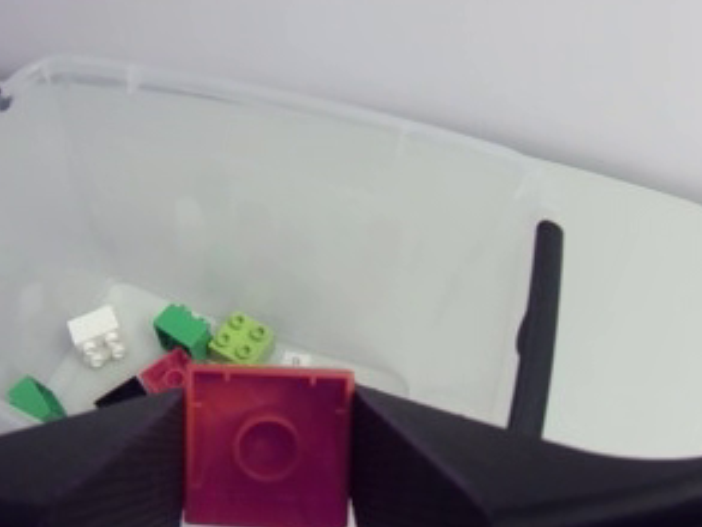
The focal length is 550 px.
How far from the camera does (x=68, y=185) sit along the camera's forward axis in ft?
0.98

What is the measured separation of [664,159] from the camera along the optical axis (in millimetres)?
493

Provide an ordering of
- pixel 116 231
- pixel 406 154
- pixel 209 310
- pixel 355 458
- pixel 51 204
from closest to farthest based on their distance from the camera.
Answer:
pixel 355 458, pixel 406 154, pixel 51 204, pixel 116 231, pixel 209 310

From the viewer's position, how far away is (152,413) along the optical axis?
0.252 feet

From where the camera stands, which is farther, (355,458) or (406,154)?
(406,154)

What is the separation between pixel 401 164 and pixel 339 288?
93 mm

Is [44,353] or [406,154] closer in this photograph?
[406,154]

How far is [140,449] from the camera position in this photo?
66mm

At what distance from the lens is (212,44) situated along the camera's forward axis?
49.1 cm

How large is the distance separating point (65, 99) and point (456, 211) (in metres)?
0.22

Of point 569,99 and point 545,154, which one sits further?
point 545,154

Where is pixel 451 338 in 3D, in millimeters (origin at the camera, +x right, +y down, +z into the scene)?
(54, 40, 286)

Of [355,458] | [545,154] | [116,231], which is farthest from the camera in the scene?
[545,154]

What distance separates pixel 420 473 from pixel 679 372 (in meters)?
0.41

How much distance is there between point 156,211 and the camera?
0.31 m

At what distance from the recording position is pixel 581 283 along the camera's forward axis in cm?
41.9

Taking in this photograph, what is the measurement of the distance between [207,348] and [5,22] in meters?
0.47

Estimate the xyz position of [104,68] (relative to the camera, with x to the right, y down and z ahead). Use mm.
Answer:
(-128, -104, 254)

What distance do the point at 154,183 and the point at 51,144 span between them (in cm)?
6.7

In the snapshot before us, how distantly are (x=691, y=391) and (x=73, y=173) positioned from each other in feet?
1.55

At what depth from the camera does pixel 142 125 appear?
26.8 cm

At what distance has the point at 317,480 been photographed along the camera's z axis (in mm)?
95

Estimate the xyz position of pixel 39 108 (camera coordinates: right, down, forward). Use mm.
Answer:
(-171, -87, 258)
